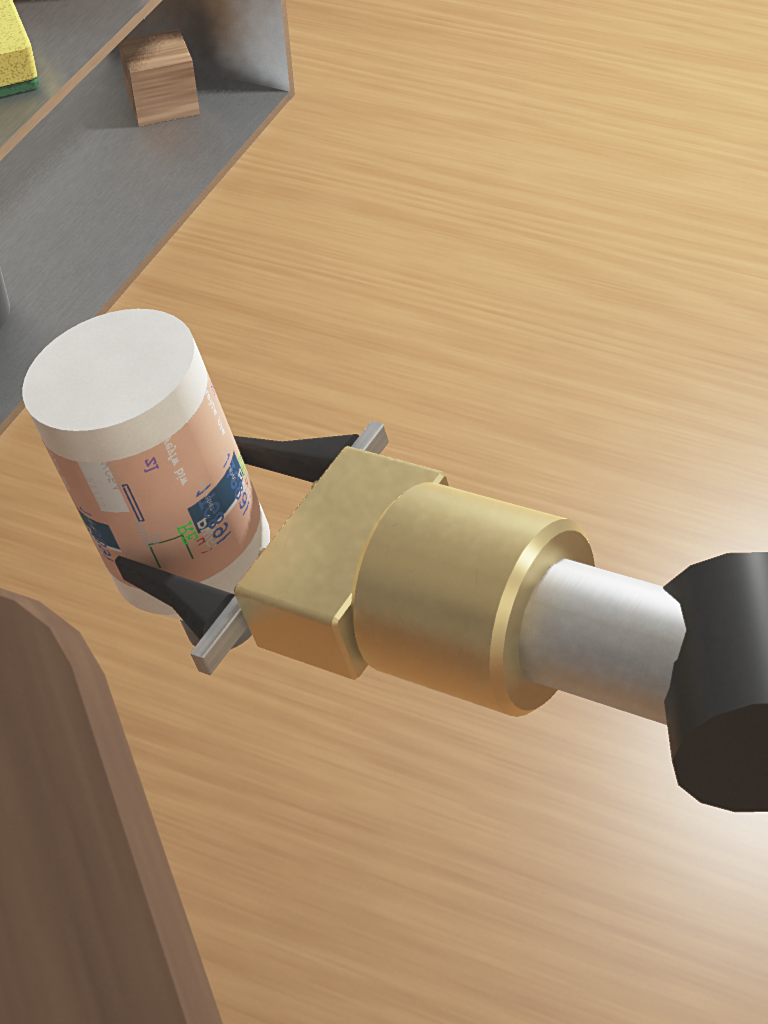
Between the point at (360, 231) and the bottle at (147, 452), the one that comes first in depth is the bottle at (147, 452).
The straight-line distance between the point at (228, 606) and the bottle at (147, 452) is 59 millimeters.
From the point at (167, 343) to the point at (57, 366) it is 40 millimeters.
